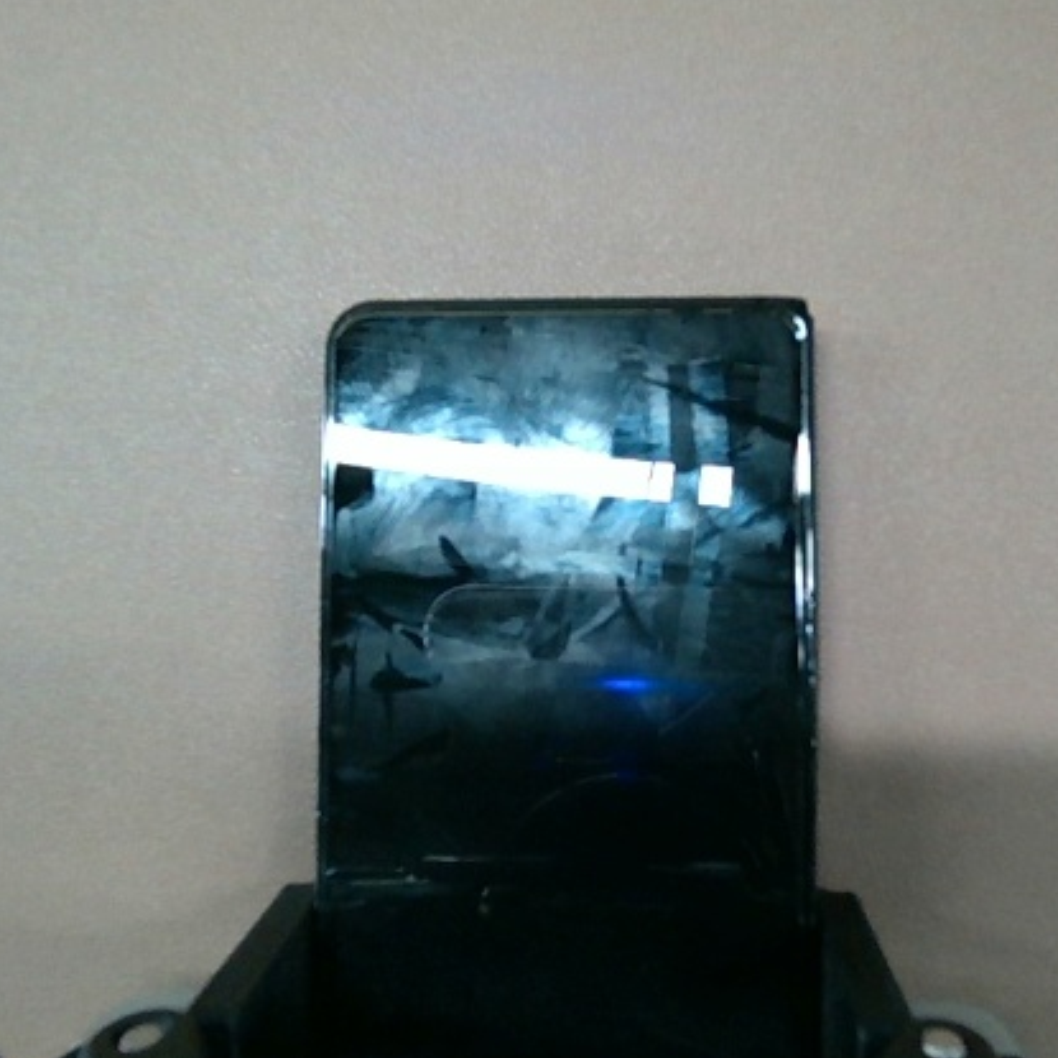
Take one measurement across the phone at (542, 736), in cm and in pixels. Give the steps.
Actual size: about 6.7 cm
Edges: (322, 736), (811, 736)
Size in pixels = 811 - 322 = 489 px
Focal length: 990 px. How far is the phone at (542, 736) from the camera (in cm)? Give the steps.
Distance from the camera = focal length * actual size / size in pixels = 990 * 6.7 / 489 = 13.6 cm
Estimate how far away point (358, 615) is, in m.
0.137
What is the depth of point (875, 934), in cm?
14.9
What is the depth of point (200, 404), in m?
0.154
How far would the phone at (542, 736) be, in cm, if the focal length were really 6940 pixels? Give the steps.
Distance from the camera = focal length * actual size / size in pixels = 6940 * 6.7 / 489 = 95.1 cm
